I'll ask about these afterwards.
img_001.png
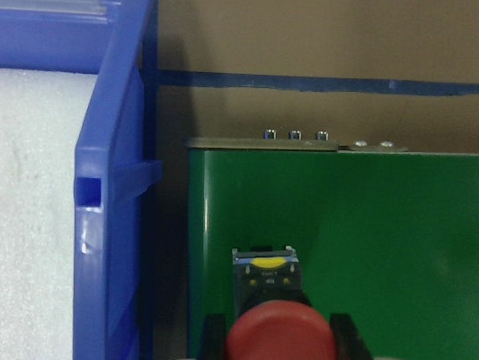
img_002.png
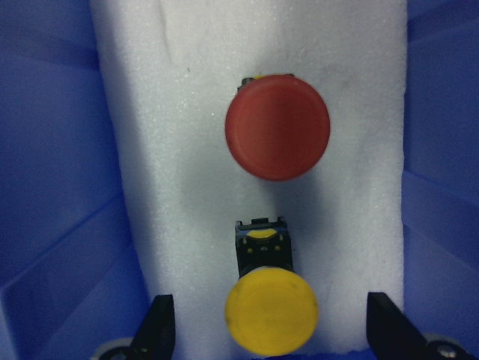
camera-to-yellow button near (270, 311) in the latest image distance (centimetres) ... 13.8
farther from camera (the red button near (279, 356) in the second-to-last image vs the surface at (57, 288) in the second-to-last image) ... surface at (57, 288) in the second-to-last image
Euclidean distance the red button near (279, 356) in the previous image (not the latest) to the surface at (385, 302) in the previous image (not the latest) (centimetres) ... 11.5
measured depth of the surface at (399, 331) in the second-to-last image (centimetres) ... 22.9
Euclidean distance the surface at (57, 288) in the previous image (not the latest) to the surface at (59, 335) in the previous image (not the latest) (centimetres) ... 3.0
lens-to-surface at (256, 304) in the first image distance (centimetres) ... 14.9
